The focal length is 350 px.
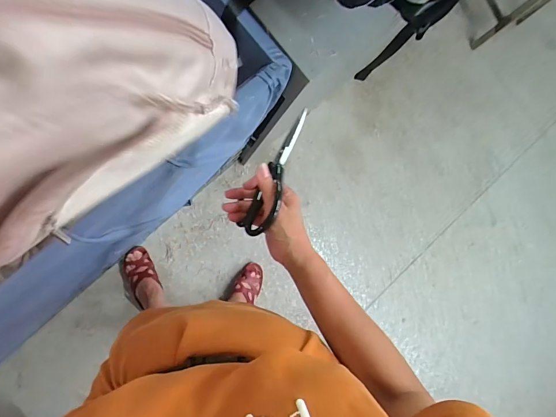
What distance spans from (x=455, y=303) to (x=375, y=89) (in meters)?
0.905

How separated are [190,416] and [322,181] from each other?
46.63 inches

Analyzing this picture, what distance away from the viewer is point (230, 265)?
4.176 ft

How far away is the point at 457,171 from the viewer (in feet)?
4.880

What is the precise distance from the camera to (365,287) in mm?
1388

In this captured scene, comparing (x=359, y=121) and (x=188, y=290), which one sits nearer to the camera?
(x=188, y=290)

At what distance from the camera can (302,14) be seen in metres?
0.630

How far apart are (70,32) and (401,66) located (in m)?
1.561

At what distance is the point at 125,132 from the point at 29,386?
1275 millimetres

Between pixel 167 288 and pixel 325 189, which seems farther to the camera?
pixel 325 189

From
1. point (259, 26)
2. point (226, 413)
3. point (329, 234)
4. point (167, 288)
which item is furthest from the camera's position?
point (329, 234)

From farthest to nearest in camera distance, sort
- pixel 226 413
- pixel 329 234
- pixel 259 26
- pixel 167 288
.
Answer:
1. pixel 329 234
2. pixel 167 288
3. pixel 259 26
4. pixel 226 413

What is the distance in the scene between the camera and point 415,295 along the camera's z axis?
1431mm

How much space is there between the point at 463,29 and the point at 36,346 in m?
2.002

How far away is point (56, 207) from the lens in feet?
0.809

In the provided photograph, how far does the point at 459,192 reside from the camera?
149.5 centimetres

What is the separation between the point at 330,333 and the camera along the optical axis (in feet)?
1.419

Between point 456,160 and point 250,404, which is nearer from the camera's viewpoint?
point 250,404

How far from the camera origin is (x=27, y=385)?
1041 mm

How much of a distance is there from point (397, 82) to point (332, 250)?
738 mm

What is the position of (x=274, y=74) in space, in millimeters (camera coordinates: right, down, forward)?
(-8, -229, 601)

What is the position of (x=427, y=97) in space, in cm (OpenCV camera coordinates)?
(60.8, -45.9, 150.6)

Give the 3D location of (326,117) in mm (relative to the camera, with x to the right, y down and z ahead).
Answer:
(183, -349, 1360)
